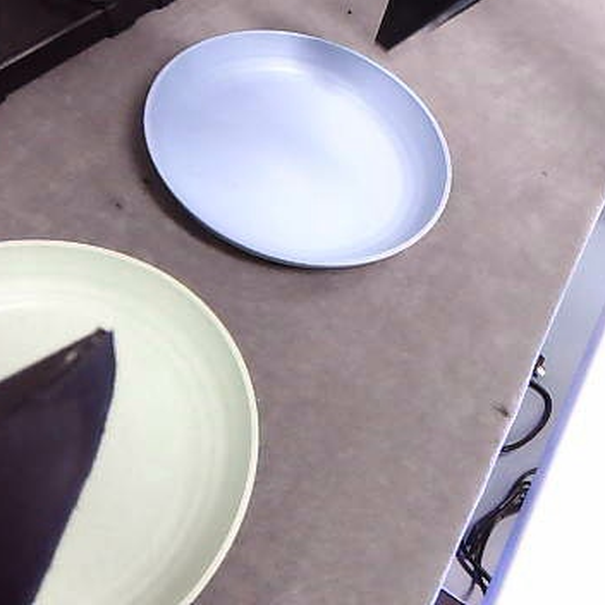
alignment offset from the tool axis to the green plate at (x=169, y=416): left 10.2 cm, down 16.2 cm
fingertips to the green plate at (x=169, y=416) along approach axis: 20.2 cm
